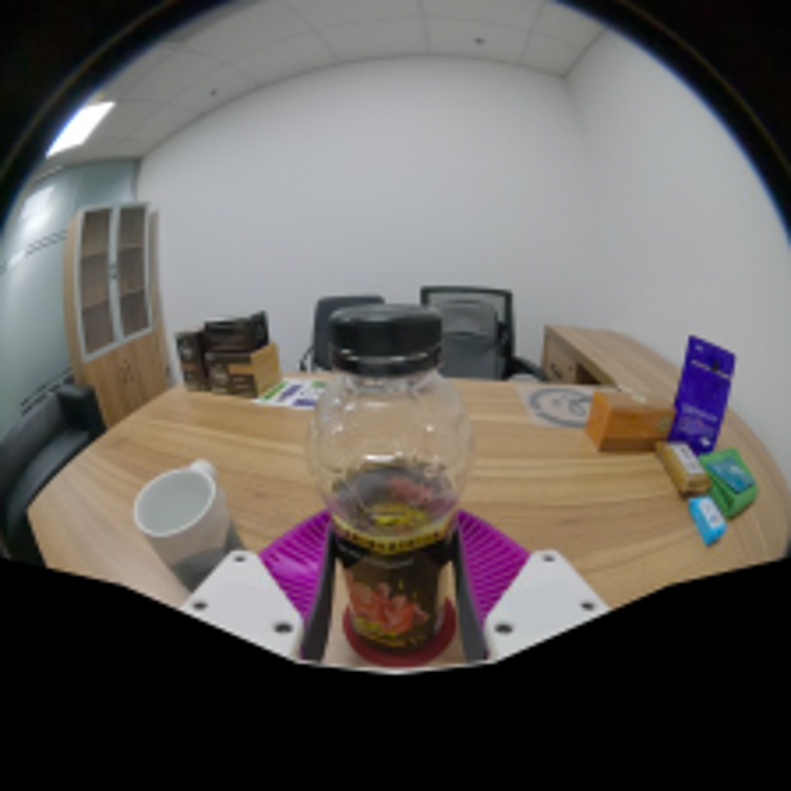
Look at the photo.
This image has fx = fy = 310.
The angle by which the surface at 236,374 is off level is 87°.
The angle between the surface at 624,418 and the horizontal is 86°.
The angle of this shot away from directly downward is 66°.
